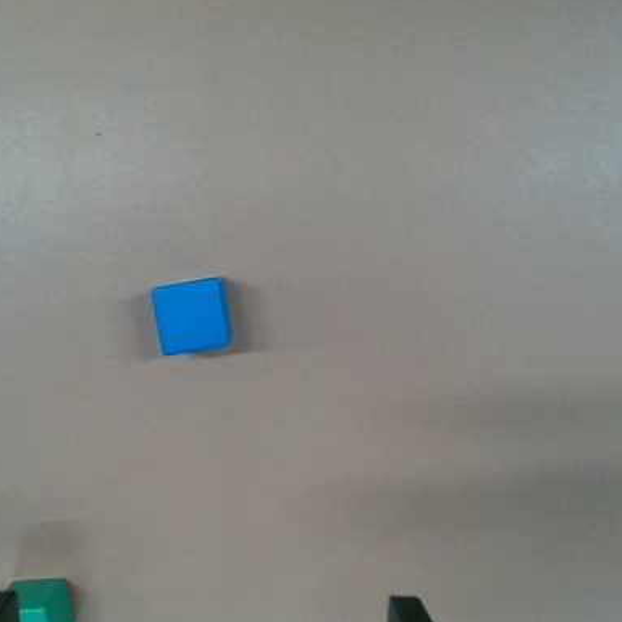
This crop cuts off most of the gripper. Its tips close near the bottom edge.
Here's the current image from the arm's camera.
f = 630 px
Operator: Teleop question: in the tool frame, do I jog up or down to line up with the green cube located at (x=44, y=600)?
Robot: down
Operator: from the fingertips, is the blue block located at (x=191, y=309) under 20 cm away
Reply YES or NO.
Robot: NO
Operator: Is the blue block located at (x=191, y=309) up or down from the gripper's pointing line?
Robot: up
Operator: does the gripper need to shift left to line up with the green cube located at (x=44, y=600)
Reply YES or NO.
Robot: YES
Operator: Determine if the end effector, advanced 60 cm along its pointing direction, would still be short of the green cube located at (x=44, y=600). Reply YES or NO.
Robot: NO
